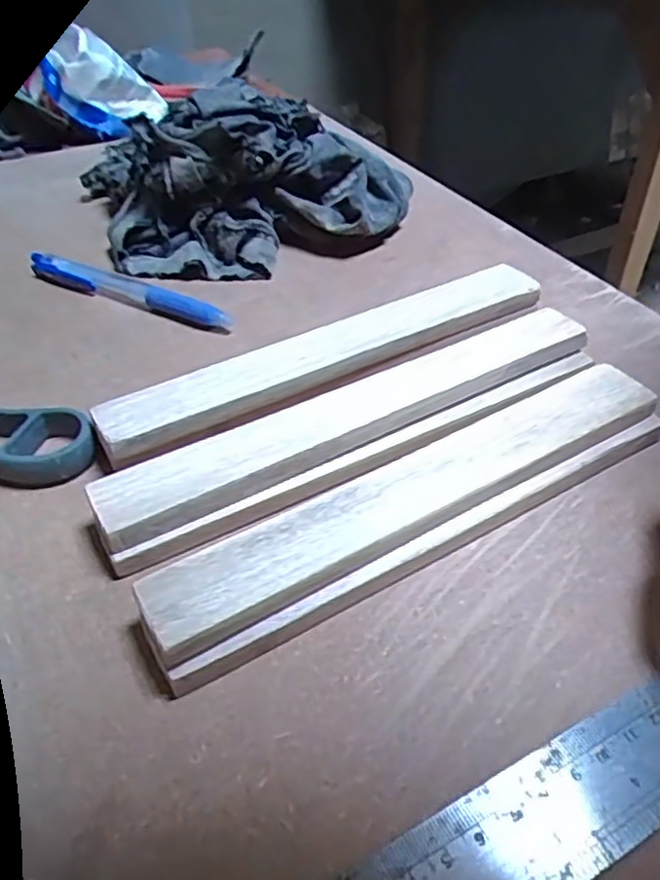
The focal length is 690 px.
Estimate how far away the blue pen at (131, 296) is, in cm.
35.5
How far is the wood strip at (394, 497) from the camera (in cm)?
23.3
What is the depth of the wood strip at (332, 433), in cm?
26.5
